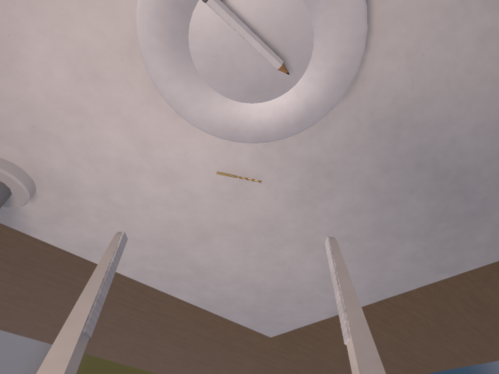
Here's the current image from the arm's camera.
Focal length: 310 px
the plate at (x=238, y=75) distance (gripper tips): 24 cm.
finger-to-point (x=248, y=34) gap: 22 cm.
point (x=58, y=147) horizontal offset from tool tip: 25 cm left.
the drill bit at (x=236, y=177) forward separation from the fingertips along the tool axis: 24 cm.
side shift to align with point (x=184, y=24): 6 cm left.
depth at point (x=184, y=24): 29 cm.
